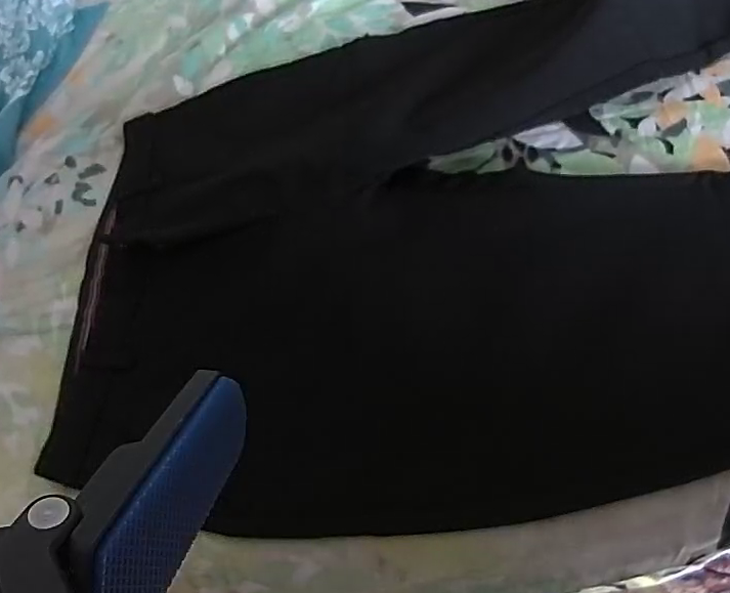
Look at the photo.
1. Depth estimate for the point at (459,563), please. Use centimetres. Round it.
31 centimeters.
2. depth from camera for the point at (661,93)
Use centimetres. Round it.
42 centimeters.
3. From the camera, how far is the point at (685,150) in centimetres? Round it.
38 centimeters.
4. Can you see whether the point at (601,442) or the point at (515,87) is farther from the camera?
The point at (515,87).
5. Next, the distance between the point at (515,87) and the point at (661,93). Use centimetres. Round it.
11 centimeters.
